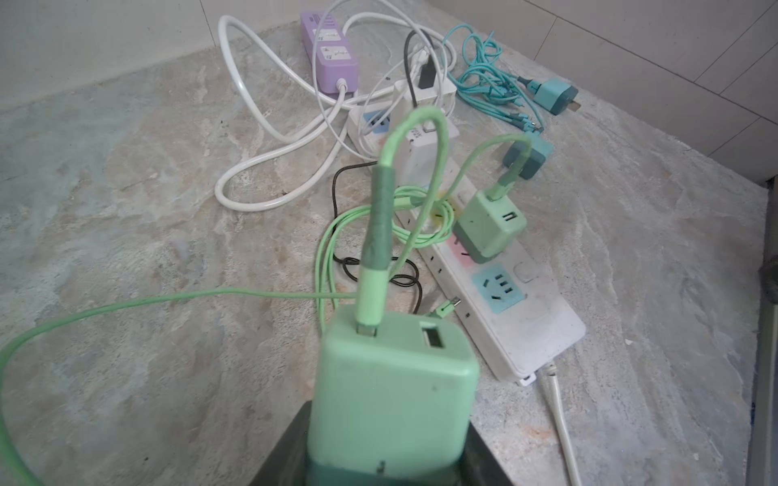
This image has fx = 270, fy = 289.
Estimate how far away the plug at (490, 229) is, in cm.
20.4
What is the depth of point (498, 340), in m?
0.203
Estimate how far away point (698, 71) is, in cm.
42.3
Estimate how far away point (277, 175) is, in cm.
29.4
